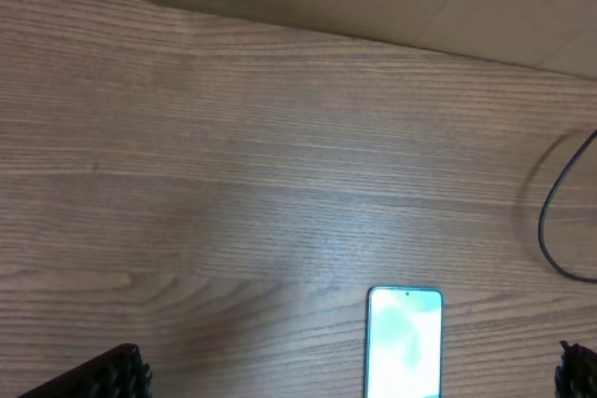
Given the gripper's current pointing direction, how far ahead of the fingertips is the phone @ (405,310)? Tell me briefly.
Estimated 9.7 inches.
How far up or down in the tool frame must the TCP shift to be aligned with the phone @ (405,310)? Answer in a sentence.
It's 6.8 inches down in the gripper's frame.
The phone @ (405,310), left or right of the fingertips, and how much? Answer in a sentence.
That's 2.5 inches right.
